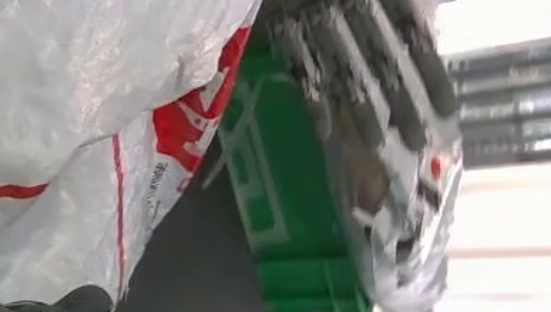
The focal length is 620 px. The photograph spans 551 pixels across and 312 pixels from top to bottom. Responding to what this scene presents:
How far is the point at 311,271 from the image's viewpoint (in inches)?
24.57

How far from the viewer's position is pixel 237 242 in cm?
57.0

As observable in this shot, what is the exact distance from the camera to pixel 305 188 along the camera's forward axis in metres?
0.594

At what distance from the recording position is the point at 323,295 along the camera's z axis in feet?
2.085

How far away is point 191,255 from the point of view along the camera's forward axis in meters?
0.480

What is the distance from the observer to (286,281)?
632mm

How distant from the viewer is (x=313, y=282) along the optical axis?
62.9 cm

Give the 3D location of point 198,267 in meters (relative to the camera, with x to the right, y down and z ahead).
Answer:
(-0.063, 0.090, 0.488)

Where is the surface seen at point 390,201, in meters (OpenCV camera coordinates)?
(0.075, 0.031, 0.422)

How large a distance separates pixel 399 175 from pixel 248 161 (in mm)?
207

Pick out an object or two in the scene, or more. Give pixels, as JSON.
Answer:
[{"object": "package", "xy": [9, 46]}]

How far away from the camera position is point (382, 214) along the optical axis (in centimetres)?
42.5
